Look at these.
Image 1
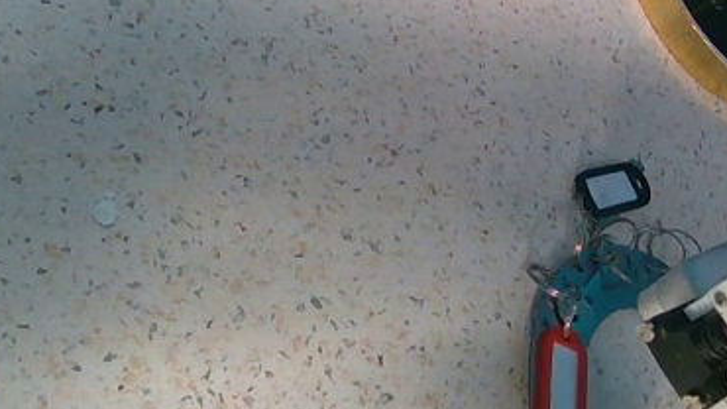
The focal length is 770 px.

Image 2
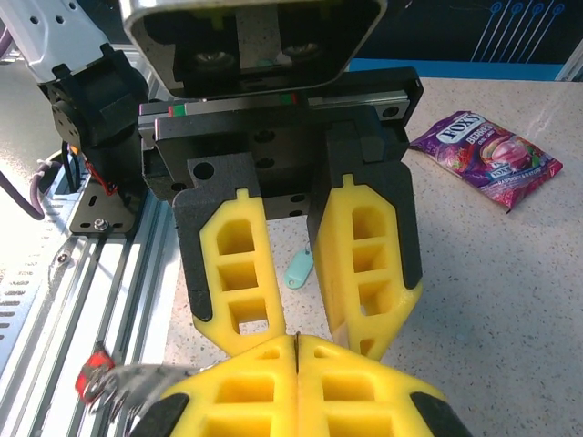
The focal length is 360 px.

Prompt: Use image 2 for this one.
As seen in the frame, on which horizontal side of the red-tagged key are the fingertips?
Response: right

